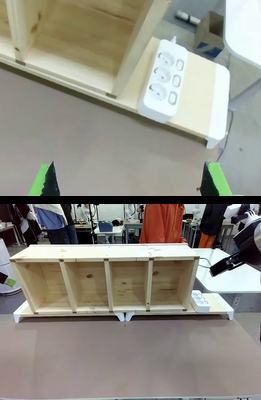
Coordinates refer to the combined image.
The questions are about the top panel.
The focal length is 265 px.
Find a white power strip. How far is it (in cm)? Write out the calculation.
Pixel: (163, 76)
Endpoints: (149, 76), (181, 86)
Apparent size = √((181 - 149)² + (86 - 76)²) = 34 px
Actual size ≈ 6.7 cm
Depth = focal length × actual size / apparent size = 265 × 6.7 / 34 = 52.2 cm
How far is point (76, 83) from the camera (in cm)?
50.7
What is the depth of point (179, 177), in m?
0.536
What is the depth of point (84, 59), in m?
0.519
